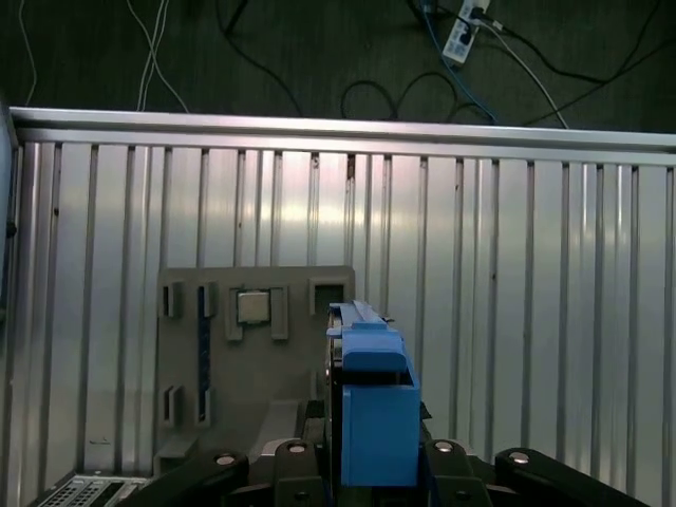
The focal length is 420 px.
Input: So how far away from us is the slatted tabletop seen at 528,317 in this picture?
A: 96.6 centimeters
B: 46.3 centimeters
Output: B
Input: At what distance from the camera does the grey parts tray seen at 254,370 appear?
A: 26.9 centimeters
B: 16.4 centimeters
C: 44.2 centimeters
D: 72.6 centimeters
Output: C
Input: What's the z-distance of the point at 404,105 from the camera?
A: 131.2 centimeters
B: 275.6 centimeters
Output: A
Input: Depth reading at the point at 95,101?
A: 345.6 centimeters
B: 80.3 centimeters
C: 212.5 centimeters
D: 130.6 centimeters
Output: D
Input: distance camera the point at 38,373
A: 223.9 centimeters
B: 44.5 centimeters
C: 76.3 centimeters
D: 130.7 centimeters
Output: B
Input: Between the point at 657,94 and the point at 360,330, which is further from where the shot was taken?
A: the point at 360,330
B: the point at 657,94
Output: B
Input: Tell me how far into the scene the point at 175,185 sits, measured from the camera.
A: 45.6 centimeters
B: 96.9 centimeters
Output: A
